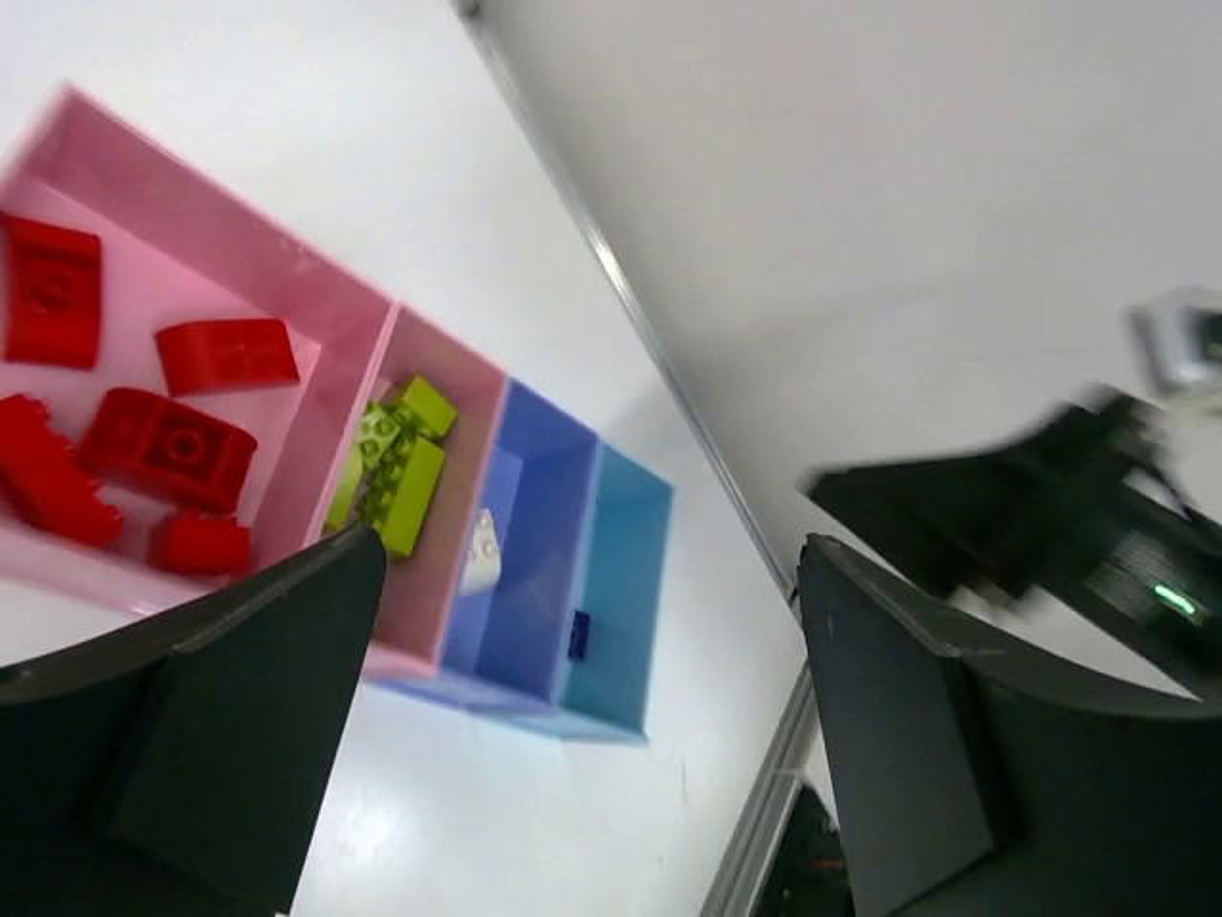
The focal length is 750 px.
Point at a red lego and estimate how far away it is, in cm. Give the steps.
Position in the image: (155, 444)
Opposite edges: (151, 493), (185, 406)
Apparent span = sqrt((185 - 151)^2 + (493 - 406)^2) = 93 px
Real span: about 3.8 cm
Distance = focal length * real span / apparent span = 750 * 3.8 / 93 = 30.6 cm
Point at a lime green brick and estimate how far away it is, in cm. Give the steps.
Position in the image: (379, 428)
Opposite edges: (359, 452), (391, 412)
Apparent span = sqrt((391 - 359)^2 + (452 - 412)^2) = 51 px
Real span: about 2.7 cm
Distance = focal length * real span / apparent span = 750 * 2.7 / 51 = 39.7 cm
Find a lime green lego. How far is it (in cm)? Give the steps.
Position in the image: (396, 497)
Opposite edges: (370, 484), (429, 505)
Apparent span = sqrt((429 - 370)^2 + (505 - 484)^2) = 63 px
Real span: about 3.2 cm
Distance = focal length * real span / apparent span = 750 * 3.2 / 63 = 38.1 cm
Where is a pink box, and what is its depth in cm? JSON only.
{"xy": [188, 253], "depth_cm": 34.7}
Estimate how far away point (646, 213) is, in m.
0.647
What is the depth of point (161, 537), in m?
0.306
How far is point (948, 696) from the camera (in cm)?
7.9
